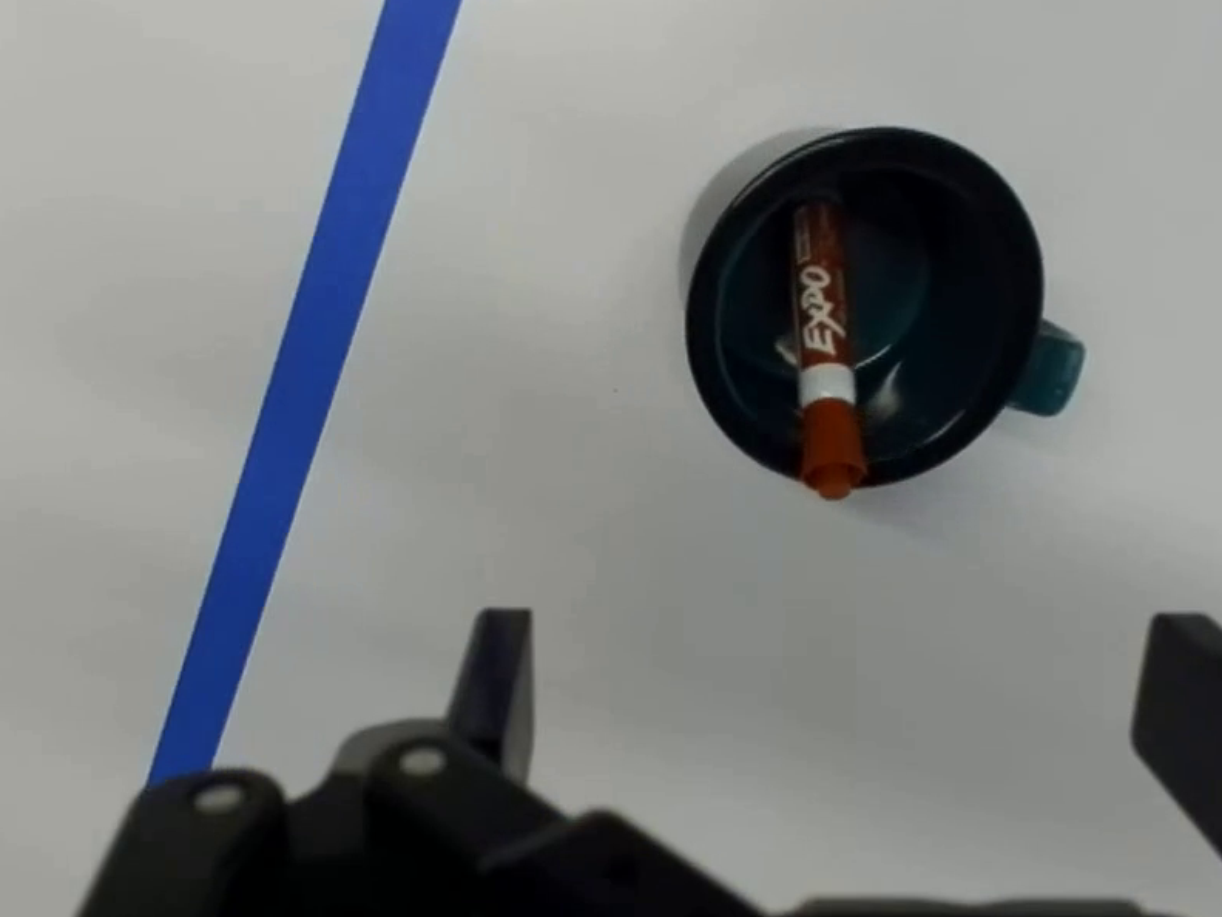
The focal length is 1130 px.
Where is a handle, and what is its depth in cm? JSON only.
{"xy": [1049, 369], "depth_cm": 35.0}
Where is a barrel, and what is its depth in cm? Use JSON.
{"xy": [823, 281], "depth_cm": 35.1}
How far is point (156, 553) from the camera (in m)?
0.450
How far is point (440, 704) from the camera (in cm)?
47.8
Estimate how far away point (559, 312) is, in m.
0.415
